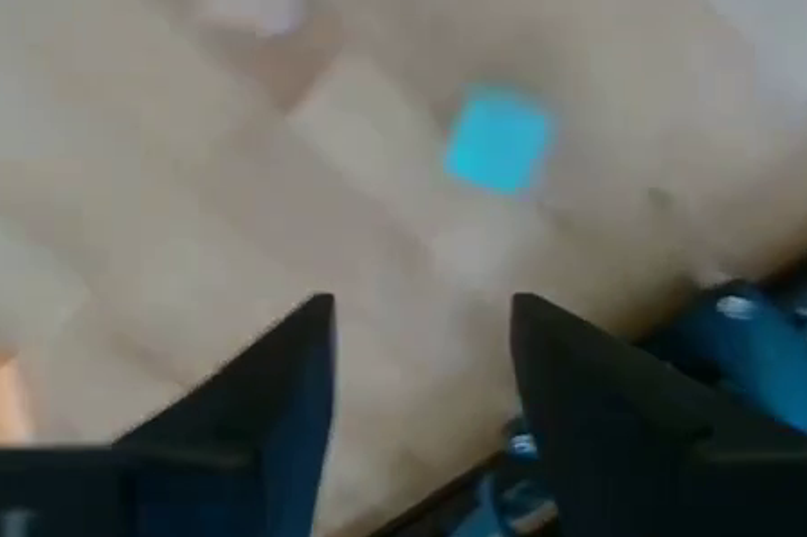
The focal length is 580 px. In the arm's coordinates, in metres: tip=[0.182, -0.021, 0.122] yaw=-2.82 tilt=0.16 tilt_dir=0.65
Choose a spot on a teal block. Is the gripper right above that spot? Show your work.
Teal block: pixel (498, 141)
Where the gripper would land: (450, 129)
Gap right in the image ≈ 0.019 m
Gap up in the image ≈ -0.002 m
Image right, in the arm's axes = (cos(yaw), sin(yaw)) = (cos(-2.82), sin(-2.82)) = (-0.949, -0.316)
Image up, in the arm's axes = (-sin(yaw), cos(yaw)) = (0.316, -0.949)
Move = gap right × image right + gap up × image up = 0.019 × (-0.949, -0.316) + (-0.002) × (0.316, -0.949) = (-0.019, -0.004) m
New position = tip + move = (0.182, -0.021) + (-0.019, -0.004) = (0.163, -0.025) m
Distance to move = √((-0.019)² + (-0.004)²) = 0.019 m
Lined up (within 0.02 m)? 0.019 < 0.02, so yes
